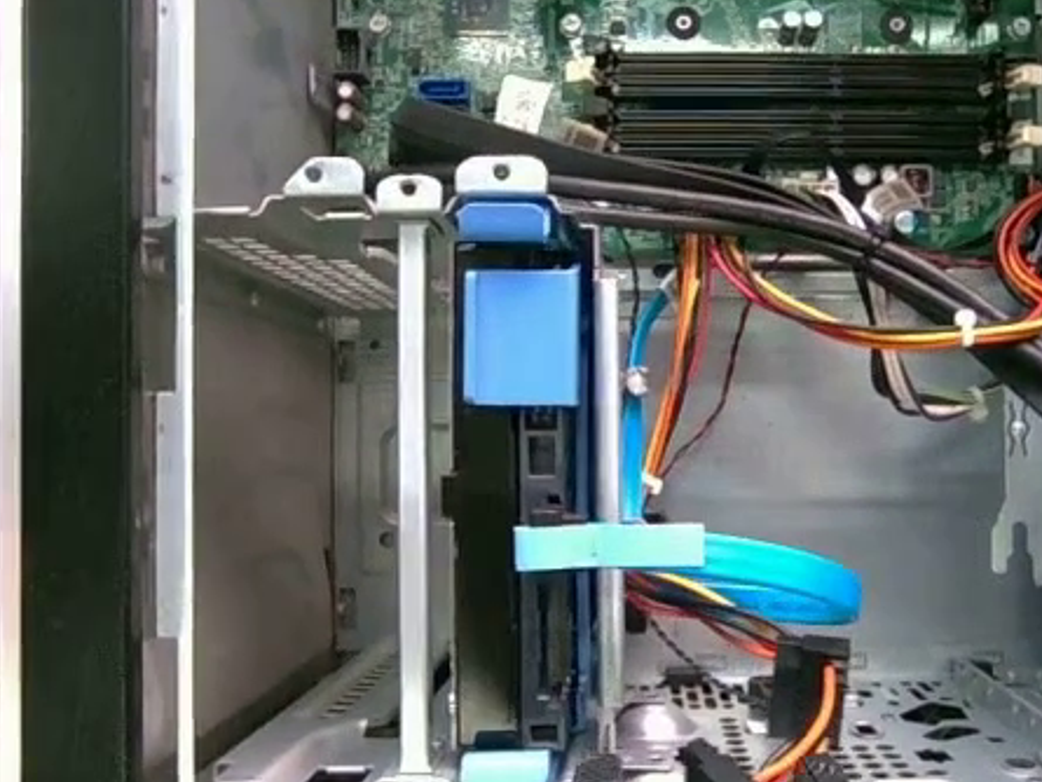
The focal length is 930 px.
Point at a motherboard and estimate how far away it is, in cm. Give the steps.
Position in the image: (663, 8)
Edges: (338, 53), (1033, 53)
Size in pixels = 1033 - 338 = 695 px
True size: about 24.3 cm
Depth = focal length * true size / size in pixels = 930 * 24.3 / 695 = 32.5 cm
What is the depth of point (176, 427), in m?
0.168
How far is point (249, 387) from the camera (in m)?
0.255
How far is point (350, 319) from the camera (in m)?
0.333
